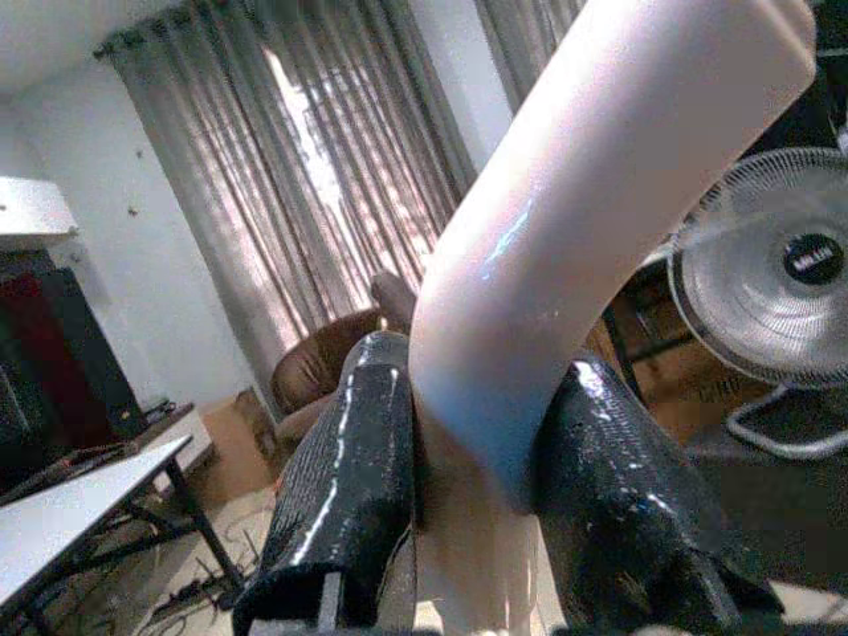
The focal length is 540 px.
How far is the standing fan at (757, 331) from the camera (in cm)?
97.2
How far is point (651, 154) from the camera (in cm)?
6.0
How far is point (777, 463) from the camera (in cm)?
91.9
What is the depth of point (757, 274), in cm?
93.3
